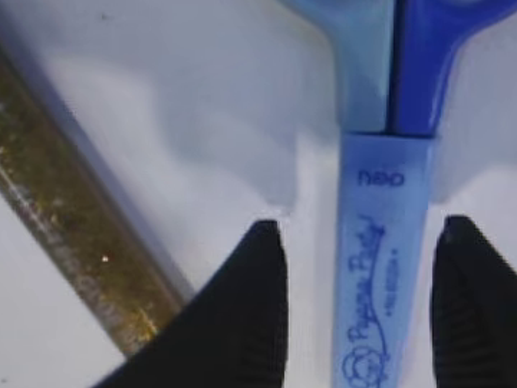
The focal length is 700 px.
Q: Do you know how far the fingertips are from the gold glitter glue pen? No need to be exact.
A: around 2 inches
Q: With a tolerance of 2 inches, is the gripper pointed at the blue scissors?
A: yes
